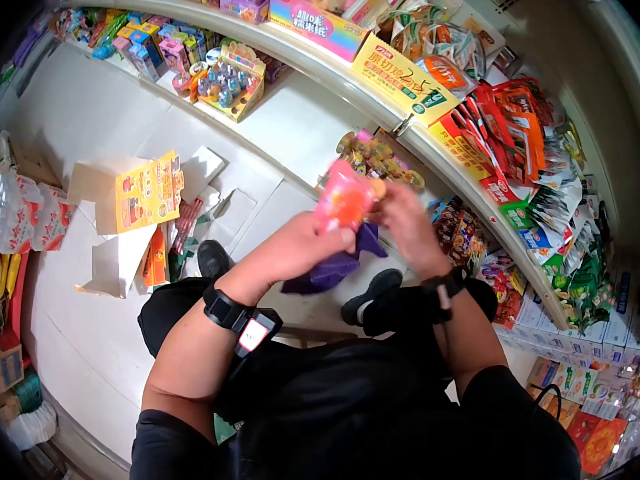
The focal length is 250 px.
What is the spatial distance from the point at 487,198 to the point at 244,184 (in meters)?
0.75

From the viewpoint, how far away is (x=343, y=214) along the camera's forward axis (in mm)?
273

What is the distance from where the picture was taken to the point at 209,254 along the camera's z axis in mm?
747

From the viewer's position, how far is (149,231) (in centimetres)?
65.2

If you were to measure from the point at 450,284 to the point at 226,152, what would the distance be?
0.86 metres

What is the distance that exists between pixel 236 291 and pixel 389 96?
35.6cm

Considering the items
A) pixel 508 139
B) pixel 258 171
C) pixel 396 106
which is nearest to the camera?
pixel 508 139

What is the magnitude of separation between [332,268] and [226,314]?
14.0 cm

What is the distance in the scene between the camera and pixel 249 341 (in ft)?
0.86

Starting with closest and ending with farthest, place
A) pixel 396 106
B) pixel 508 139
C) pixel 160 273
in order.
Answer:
pixel 508 139 → pixel 396 106 → pixel 160 273

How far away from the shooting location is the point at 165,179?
2.126 ft

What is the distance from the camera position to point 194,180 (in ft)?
2.52

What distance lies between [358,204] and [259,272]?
13.5cm

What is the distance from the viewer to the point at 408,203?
362 mm

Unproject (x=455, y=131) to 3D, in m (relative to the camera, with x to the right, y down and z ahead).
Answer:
(0.203, -0.166, 0.306)

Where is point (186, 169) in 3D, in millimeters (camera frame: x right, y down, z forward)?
(-487, -257, 775)

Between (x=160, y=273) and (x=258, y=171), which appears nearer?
(x=160, y=273)

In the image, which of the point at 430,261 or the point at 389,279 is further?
the point at 389,279

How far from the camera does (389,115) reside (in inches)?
13.89

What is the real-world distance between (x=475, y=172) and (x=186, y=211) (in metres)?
0.85

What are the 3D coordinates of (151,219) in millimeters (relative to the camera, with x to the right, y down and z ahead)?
(-544, -69, 658)

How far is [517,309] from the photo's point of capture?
760mm

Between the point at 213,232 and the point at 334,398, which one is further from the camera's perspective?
the point at 213,232
